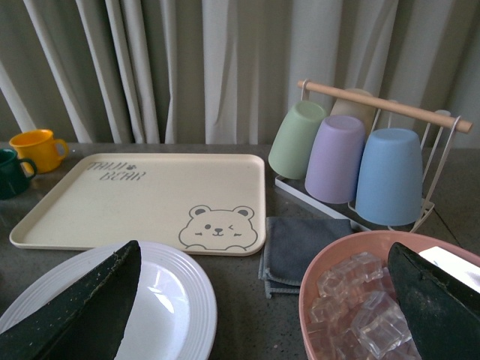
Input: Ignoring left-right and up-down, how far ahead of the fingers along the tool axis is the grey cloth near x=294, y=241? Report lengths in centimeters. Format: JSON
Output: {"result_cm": 23.5}
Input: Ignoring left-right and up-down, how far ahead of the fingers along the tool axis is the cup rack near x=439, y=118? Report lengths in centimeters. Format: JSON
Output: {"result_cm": 27.5}
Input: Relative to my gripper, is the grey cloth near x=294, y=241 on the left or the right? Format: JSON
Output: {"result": "right"}
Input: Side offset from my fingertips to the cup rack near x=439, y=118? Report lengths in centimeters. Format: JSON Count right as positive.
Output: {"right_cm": 23.1}
